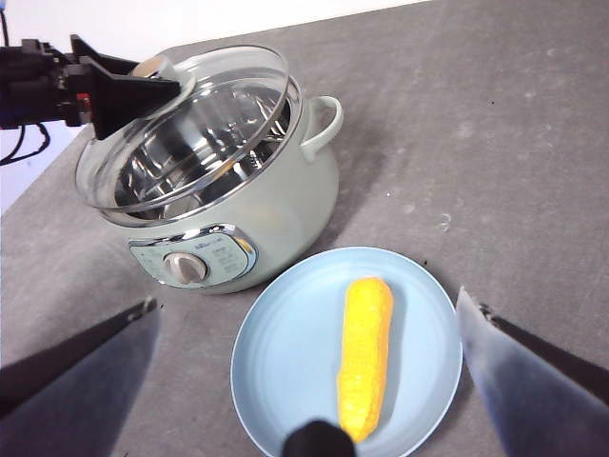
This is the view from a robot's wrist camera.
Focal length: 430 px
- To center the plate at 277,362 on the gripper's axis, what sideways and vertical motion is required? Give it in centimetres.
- Left: 3.1 centimeters / down: 18.5 centimeters
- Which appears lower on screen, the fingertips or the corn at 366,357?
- The corn at 366,357
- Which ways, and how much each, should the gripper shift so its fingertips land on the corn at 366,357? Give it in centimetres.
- Right: 4.3 centimeters / down: 14.3 centimeters / forward: 15.9 centimeters
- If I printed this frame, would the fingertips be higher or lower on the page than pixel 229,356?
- Higher
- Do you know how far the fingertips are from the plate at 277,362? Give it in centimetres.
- 27.9 centimeters
